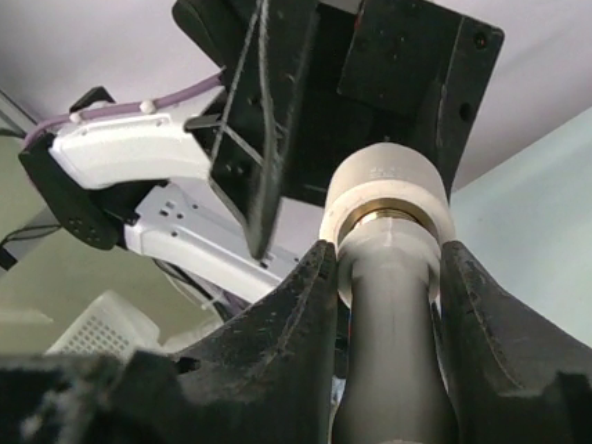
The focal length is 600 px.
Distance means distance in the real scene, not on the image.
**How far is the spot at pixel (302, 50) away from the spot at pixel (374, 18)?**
1.7 inches

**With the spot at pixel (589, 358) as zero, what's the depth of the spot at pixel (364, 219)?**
3.2 inches

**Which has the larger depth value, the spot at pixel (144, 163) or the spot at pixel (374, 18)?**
the spot at pixel (144, 163)

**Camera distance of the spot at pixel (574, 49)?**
29.6 inches

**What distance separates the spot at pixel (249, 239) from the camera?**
8.4 inches

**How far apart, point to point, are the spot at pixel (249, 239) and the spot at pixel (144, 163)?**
11.2 inches

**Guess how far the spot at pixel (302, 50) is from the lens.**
8.7 inches

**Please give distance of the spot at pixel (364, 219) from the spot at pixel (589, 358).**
3.3 inches

